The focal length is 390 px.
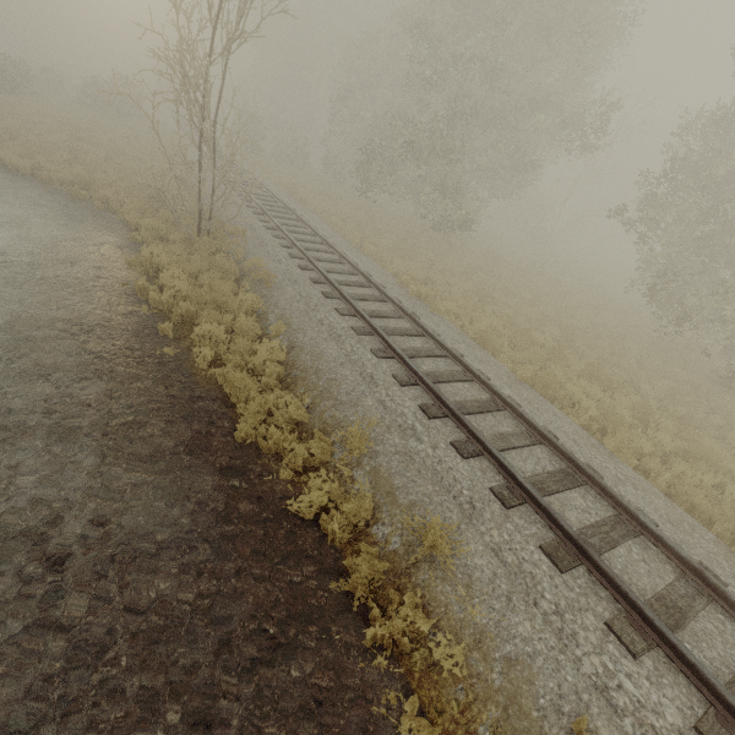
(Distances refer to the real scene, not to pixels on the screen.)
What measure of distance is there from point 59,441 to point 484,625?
5.98 meters

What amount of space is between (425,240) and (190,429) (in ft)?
60.8

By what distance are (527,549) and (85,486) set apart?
18.9 ft

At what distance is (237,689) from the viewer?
3.65m

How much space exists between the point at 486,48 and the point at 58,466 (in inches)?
817

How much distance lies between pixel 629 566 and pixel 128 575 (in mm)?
6281

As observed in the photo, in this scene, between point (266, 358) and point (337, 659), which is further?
point (266, 358)

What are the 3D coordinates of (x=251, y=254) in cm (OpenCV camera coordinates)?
(-367, -358, 1237)

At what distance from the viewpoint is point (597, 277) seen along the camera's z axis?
27.9 m

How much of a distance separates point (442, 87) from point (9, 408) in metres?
20.8

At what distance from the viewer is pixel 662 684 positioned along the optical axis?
13.3 feet

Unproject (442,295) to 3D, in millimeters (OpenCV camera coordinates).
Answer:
(2846, -2719, 14985)

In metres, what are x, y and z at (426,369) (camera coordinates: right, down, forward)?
(1.29, 0.04, 8.61)

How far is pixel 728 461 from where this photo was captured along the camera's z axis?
9.26m

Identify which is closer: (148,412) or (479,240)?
(148,412)

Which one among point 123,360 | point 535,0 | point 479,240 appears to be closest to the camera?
point 123,360

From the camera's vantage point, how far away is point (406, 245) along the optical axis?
19.5 meters

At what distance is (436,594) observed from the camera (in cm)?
450

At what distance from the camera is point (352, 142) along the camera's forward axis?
95.2 feet

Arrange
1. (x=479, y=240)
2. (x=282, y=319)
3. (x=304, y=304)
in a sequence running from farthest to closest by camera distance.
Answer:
(x=479, y=240), (x=304, y=304), (x=282, y=319)

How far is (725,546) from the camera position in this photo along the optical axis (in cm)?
651

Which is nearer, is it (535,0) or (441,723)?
(441,723)
